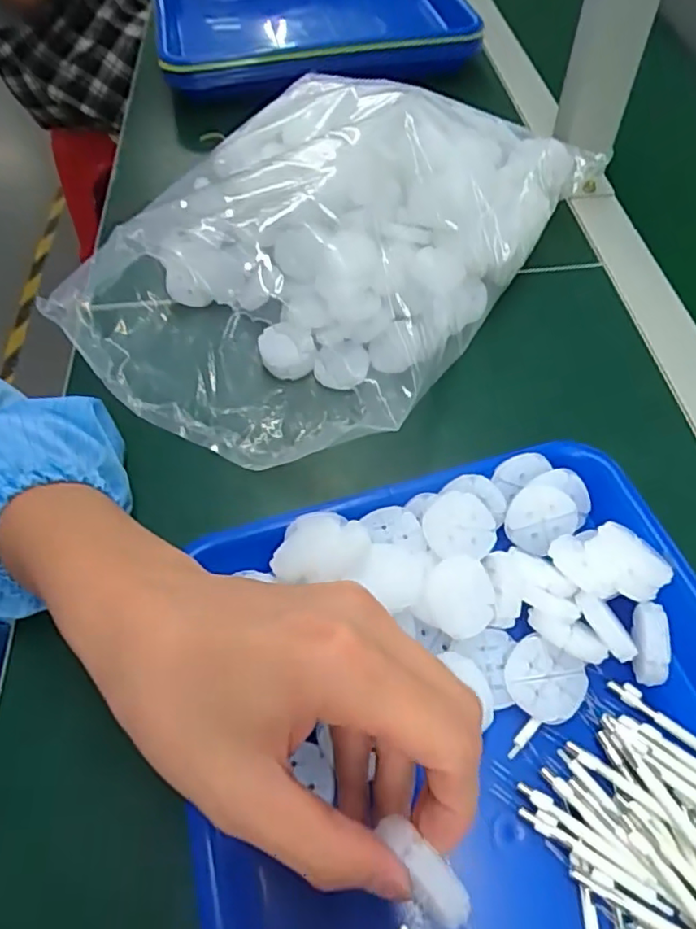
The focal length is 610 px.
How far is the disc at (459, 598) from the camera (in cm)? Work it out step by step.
Endpoints: (459, 555), (459, 640)
Actual size ≈ 3.8 cm
Size in pixels = 640 - 555 = 85 px
Distance = focal length * actual size / size in pixels = 610 * 3.8 / 85 = 27.3 cm
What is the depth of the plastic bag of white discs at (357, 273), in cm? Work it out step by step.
Endpoints: (157, 427), (475, 108)
Actual size ≈ 32.4 cm
Size in pixels = sqrt((475 - 157)^2 + (427 - 108)^2) = 450 px
Distance = focal length * actual size / size in pixels = 610 * 32.4 / 450 = 43.9 cm
